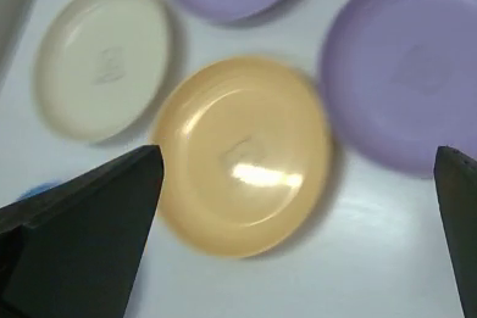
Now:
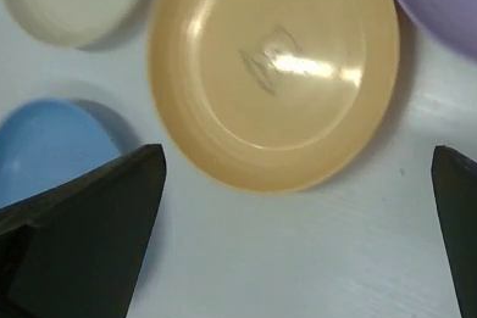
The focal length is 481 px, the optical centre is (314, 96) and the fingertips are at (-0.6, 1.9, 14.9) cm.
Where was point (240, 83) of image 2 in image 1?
[216, 175]
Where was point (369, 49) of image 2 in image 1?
[310, 156]
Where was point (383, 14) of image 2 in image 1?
[321, 132]
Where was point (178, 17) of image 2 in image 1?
[173, 125]
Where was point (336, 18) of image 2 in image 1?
[288, 133]
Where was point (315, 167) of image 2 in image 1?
[265, 240]
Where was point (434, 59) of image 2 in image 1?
[353, 168]
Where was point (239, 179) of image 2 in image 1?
[208, 245]
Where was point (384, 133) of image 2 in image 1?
[316, 218]
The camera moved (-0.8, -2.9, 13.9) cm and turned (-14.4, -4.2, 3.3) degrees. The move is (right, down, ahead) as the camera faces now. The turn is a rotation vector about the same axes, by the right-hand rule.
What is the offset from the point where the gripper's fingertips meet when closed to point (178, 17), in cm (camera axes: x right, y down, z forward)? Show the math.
In image 1: (173, 125)
Lens distortion: small
Corrected for the turn = (173, 125) rotated by (14.4, 4.2, -3.3) degrees = (207, 11)
Disparity in x = 207 − 178 = 29 px
Pixels from centre = 207 − 314 = -107 px
Depth = (focal length × move right − pixels from centre × move ahead) / disparity = (481 × (-0.8) − (-107) × 13.9) / 29 = (-384.8 − (-1487.3)) / 29 = 1102.5 / 29 = 38.0 cm
Right of the camera = (x − centre x) × depth / focal length = (178 − 314) × 38.0 / 481 = -10.7 cm
Down from the camera = (y − centre y) × depth / focal length = (17 − 96) × 38.0 / 481 = -6.2 cm
Offset = (right, down, depth) − fingertips = (-10.7, -6.2, 38.0) − (-0.6, 1.9, 14.9) = (-10.1, -8.1, 23.1) cm
If I closed now, would that point be between the fingertips? no
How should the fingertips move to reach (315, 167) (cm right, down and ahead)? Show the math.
In image 1: (265, 240)
Lens distortion: small
Corrected for the turn = (265, 240) rotated by (14.4, 4.2, -3.3) degrees = (306, 116)
Disparity in y = 116 − 167 = -51 px
Pixels from centre = 116 − 96 = 20 px
Depth = (focal length × move down − pixels from centre × move ahead) / disparity = (481 × (-2.9) − 20 × 13.9) / (-51) = (-1394.9 − 278) / (-51) = -1672.9 / (-51) = 32.8 cm
Right of the camera = (x − centre x) × depth / focal length = (315 − 314) × 32.8 / 481 = 0.1 cm
Down from the camera = (y − centre y) × depth / focal length = (167 − 96) × 32.8 / 481 = 4.8 cm
Offset = (right, down, depth) − fingertips = (0.1, 4.8, 32.8) − (-0.6, 1.9, 14.9) = (0.7, 2.9, 17.9) cm
If I closed now, would that point be between the fingertips? no
